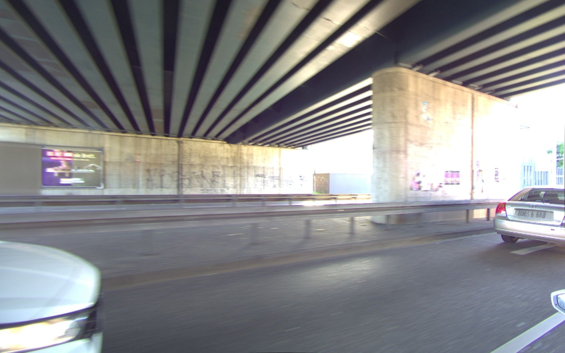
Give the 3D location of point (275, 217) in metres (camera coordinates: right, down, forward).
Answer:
(-0.17, 0.72, 5.66)

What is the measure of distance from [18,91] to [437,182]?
1969cm

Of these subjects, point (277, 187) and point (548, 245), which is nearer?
point (548, 245)

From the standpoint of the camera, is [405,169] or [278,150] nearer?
[405,169]

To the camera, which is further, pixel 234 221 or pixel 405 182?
pixel 405 182

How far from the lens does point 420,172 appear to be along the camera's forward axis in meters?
9.34

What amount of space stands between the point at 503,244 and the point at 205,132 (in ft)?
77.5

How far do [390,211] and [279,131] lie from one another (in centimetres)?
1810

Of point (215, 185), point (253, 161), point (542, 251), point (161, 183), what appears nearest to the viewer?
point (542, 251)

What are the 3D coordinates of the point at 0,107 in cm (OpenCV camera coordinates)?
(-1616, -387, 1648)

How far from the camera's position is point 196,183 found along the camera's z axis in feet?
82.4

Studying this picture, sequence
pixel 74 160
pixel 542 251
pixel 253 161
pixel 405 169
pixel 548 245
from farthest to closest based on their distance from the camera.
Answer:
pixel 253 161
pixel 74 160
pixel 405 169
pixel 548 245
pixel 542 251

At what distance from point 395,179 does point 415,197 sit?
1036 mm

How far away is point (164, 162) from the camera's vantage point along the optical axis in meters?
23.8

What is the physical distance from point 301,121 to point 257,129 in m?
4.20

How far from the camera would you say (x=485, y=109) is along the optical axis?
11617mm

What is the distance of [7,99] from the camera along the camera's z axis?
1574 centimetres

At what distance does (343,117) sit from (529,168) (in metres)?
60.5

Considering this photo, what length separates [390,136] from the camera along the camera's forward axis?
8942mm

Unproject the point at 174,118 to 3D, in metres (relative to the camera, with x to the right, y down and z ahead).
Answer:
(-7.22, -3.76, 18.91)

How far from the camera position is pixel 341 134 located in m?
24.8

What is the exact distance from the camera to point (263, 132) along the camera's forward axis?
25.5m

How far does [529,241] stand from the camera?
7299 mm
